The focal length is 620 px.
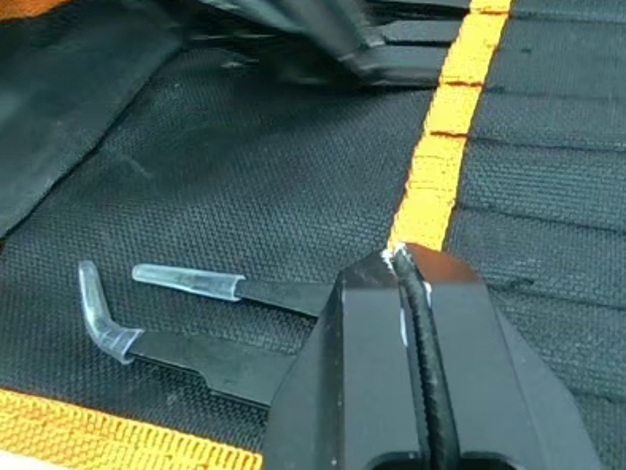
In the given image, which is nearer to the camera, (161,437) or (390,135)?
(161,437)

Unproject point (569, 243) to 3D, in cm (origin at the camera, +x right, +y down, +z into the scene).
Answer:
(4.6, 0.2, 11.2)

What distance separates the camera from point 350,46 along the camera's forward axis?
14.0 centimetres

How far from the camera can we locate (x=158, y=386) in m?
0.112

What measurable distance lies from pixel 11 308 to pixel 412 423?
98 mm

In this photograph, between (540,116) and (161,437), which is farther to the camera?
(540,116)

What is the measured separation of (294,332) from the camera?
0.368 feet

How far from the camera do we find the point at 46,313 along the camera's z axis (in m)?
0.127

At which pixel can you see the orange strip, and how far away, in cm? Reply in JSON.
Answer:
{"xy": [455, 119], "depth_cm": 13.6}

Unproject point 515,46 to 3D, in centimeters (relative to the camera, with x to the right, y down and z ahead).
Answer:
(4.9, -4.6, 14.9)

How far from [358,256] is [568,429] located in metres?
0.062

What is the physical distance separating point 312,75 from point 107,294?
6.7 centimetres

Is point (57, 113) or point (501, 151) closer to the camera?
point (501, 151)

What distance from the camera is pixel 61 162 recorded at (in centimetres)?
15.6

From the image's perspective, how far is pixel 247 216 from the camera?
132 millimetres

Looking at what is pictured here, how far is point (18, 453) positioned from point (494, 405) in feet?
0.282

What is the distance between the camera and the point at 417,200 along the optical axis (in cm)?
12.5

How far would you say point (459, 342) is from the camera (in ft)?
0.224
